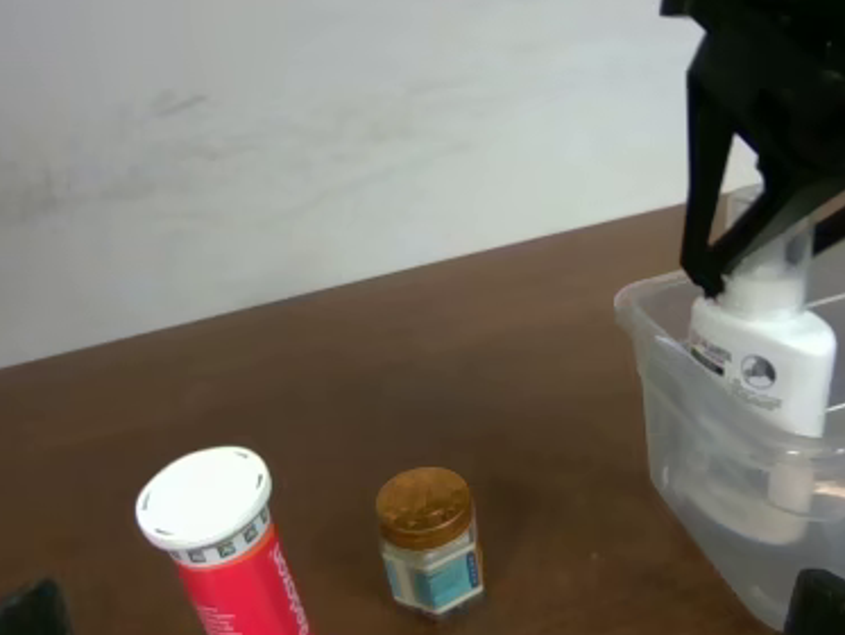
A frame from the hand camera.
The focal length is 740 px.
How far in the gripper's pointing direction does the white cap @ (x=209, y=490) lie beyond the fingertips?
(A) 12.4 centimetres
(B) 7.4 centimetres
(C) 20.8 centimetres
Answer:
(B) 7.4 centimetres
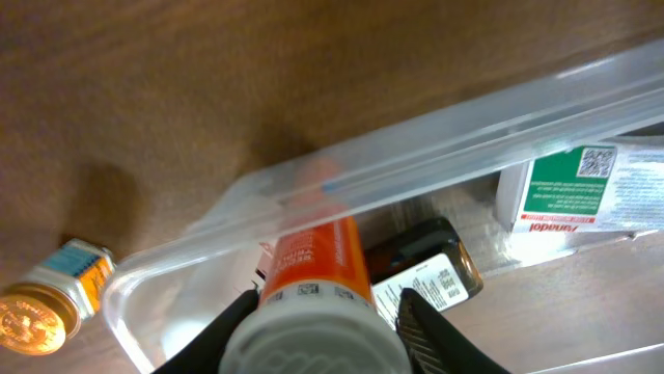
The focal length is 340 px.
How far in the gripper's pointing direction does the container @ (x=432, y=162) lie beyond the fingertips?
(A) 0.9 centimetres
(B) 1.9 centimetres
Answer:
(B) 1.9 centimetres
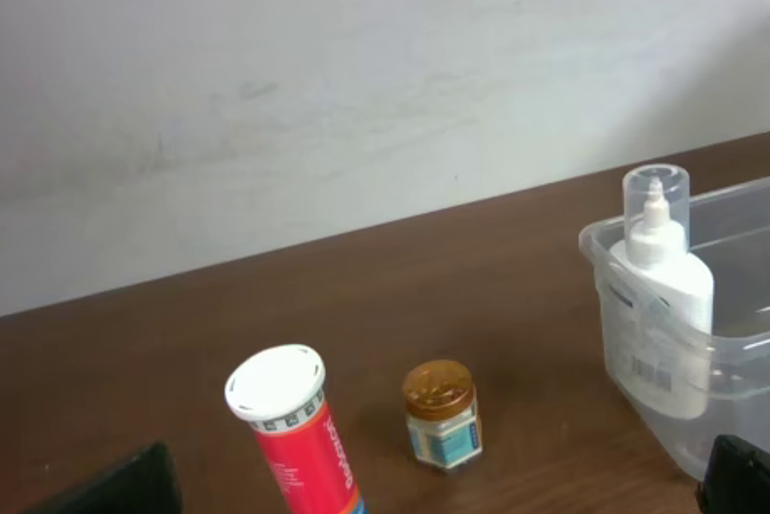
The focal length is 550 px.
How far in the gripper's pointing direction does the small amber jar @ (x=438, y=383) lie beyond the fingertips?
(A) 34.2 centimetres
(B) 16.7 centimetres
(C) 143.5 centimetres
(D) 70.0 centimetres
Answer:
(B) 16.7 centimetres
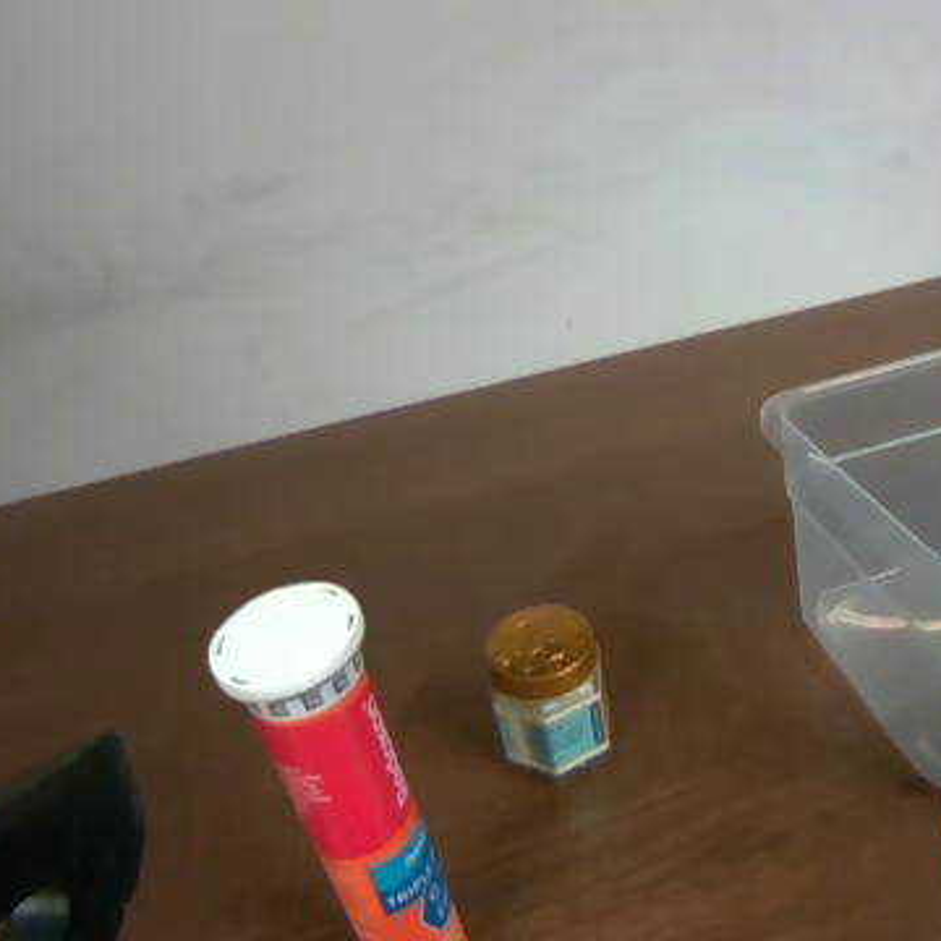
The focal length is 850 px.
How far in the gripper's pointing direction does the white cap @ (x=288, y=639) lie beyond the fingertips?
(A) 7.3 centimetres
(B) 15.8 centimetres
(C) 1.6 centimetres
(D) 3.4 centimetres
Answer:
(A) 7.3 centimetres
